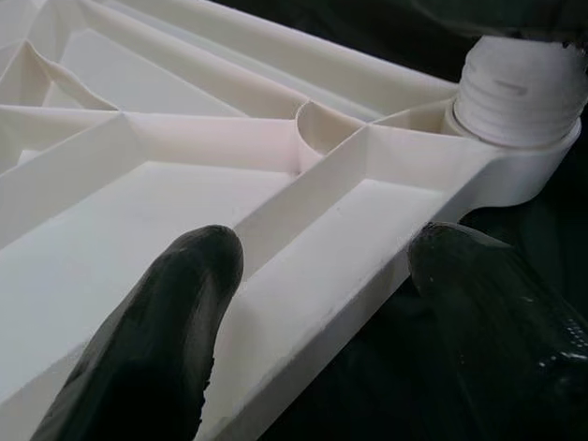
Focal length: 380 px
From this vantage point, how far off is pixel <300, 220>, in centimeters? Approximately 15.5cm
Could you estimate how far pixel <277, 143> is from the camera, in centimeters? Approximately 19.0cm
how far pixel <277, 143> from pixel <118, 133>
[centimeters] Approximately 8.7cm
